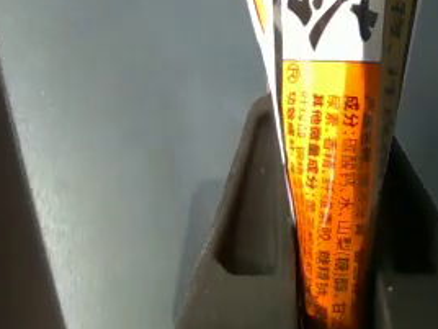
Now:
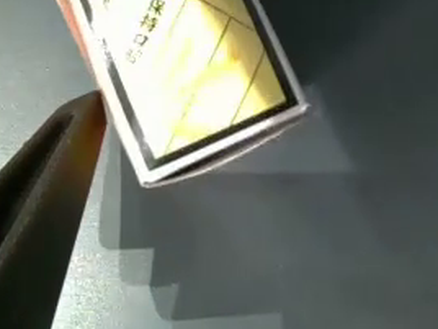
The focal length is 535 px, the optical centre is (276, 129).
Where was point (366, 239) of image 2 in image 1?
out of view
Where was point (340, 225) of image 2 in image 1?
out of view
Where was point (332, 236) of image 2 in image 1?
out of view
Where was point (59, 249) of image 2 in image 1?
on the gripper
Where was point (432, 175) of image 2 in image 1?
out of view
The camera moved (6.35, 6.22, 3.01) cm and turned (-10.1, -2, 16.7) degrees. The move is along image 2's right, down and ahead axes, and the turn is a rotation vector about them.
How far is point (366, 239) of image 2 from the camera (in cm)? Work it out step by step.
In image 1: out of view, so can't triangulate
Depth by eye ≈ 17.7 cm
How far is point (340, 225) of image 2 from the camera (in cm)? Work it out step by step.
In image 1: out of view, so can't triangulate
Depth by eye ≈ 17.6 cm
